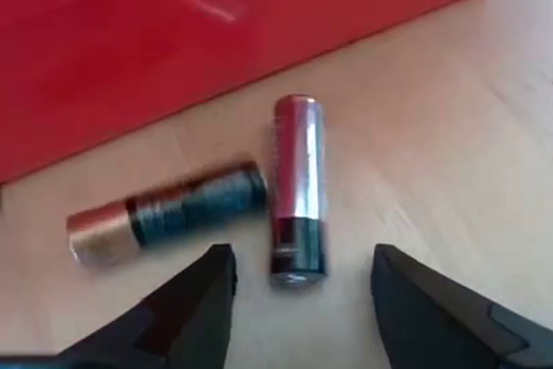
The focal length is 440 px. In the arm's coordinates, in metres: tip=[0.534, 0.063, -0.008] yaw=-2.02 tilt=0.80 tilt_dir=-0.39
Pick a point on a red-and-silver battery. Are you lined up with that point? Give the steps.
Red-and-silver battery: at (295, 187)
Spot straight below the gripper: (307, 266)
Offset right in the image ≈ -0.002 m
Offset up in the image ≈ 0.016 m
Image right, in the arm's axes = (cos(yaw), sin(yaw)) = (cos(-2.02), sin(-2.02)) = (-0.434, -0.901)
Image up, in the arm's axes = (-sin(yaw), cos(yaw)) = (0.901, -0.434)
Move = offset right * image right + offset up * image up = -0.002 * (-0.434, -0.901) + 0.016 * (0.901, -0.434) = (0.015, -0.005) m
Target = tip + move = (0.534, 0.063) + (0.015, -0.005) = (0.549, 0.058) m
Distance to move = sqrt(0.015^2 + (-0.005)^2) = 0.016 m
Lined up (within 0.02 m)? 0.016 < 0.02, so yes
